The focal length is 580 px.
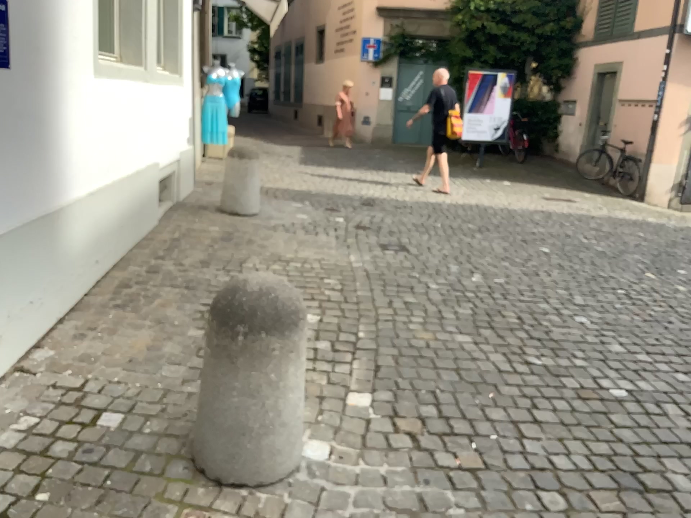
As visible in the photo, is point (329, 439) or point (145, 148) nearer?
point (329, 439)

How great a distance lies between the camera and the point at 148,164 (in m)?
4.62

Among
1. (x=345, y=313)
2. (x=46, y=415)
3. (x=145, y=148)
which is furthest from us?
(x=145, y=148)

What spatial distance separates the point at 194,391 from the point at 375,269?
86.8 inches

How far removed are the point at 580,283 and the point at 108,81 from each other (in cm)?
384

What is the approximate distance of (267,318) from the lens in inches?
73.1

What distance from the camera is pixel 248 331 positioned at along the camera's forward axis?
1849 millimetres

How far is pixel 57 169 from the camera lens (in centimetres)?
286

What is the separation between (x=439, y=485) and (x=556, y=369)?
1.32 m

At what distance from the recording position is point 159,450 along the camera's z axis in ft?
6.84

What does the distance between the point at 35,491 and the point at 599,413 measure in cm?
234

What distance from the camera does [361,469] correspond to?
212 centimetres

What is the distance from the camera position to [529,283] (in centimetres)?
456

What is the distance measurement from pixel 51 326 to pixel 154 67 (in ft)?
8.54

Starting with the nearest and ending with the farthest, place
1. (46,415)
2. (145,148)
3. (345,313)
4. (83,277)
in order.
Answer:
(46,415) → (83,277) → (345,313) → (145,148)

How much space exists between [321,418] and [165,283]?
1726 mm

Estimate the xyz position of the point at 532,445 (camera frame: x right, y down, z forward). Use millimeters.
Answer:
(790, 766, 2387)

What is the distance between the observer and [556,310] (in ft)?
13.2

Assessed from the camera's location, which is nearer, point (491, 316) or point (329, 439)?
point (329, 439)

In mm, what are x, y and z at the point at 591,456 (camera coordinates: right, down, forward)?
(1020, 799, 2354)

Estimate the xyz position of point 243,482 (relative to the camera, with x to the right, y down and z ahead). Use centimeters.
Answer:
(-33, 76, 197)

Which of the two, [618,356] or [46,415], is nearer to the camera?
[46,415]

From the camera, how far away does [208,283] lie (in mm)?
3803
